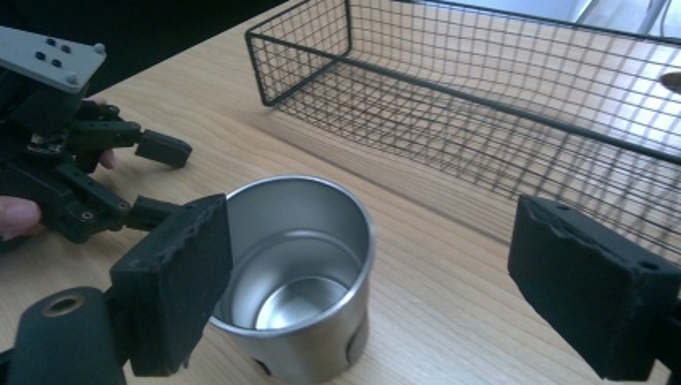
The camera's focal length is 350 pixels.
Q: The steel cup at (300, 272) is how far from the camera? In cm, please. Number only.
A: 21.7
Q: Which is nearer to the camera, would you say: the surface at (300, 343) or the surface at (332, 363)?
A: surface at (300, 343)
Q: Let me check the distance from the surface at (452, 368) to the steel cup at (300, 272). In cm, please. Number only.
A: 9.9
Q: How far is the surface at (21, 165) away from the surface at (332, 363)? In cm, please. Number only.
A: 20.2
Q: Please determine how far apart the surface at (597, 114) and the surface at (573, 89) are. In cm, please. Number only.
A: 4.2
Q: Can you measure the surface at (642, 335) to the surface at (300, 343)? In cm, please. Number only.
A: 9.9
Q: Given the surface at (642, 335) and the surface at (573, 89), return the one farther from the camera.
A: surface at (573, 89)
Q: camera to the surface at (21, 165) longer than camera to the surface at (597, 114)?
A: No.
